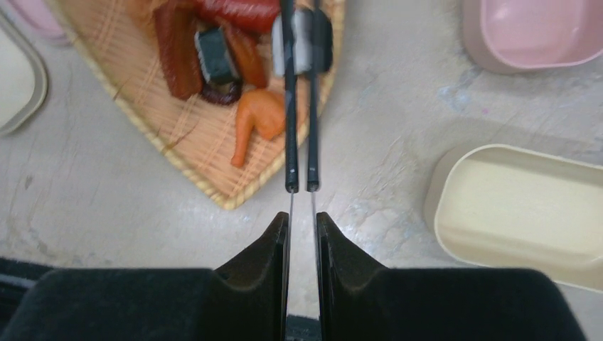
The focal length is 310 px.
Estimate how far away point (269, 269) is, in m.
0.080
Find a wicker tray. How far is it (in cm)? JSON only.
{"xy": [187, 128], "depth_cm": 27.8}
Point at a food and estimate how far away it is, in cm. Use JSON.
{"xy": [174, 13], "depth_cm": 22.3}
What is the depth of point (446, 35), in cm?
26.7
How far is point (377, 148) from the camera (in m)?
0.289
